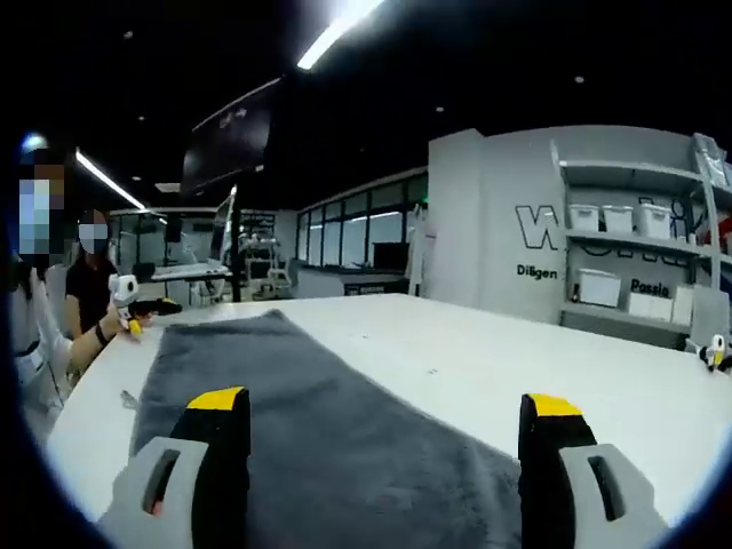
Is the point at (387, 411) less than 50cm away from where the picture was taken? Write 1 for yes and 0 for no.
1
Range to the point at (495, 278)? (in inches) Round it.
98in
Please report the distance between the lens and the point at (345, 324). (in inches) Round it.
24in
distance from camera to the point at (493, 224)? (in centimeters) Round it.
247cm
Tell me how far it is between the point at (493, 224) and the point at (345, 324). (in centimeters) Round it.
243cm
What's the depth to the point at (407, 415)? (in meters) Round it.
0.24m
